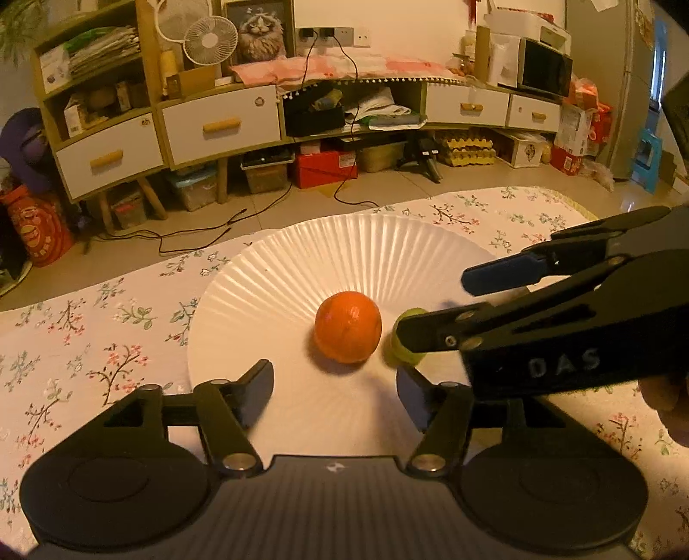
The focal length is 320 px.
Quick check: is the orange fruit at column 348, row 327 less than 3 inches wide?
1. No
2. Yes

2.

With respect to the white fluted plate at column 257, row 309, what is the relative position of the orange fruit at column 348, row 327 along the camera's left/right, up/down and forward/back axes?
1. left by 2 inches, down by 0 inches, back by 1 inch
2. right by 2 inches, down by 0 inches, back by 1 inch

2.

